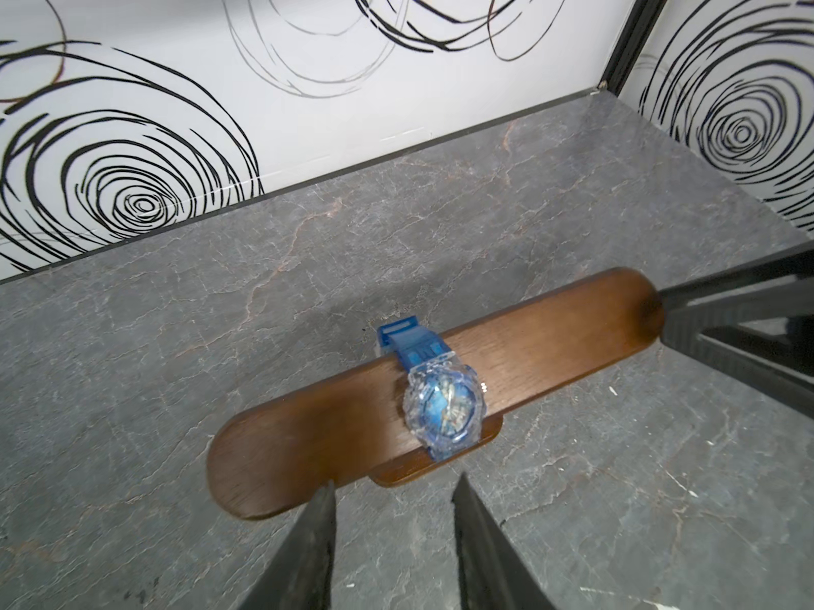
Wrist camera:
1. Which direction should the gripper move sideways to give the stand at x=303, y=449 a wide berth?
right
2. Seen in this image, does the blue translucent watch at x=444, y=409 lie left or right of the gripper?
right
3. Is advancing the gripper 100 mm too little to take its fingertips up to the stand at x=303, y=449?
nope
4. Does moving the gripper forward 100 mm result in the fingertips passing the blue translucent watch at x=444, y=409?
yep
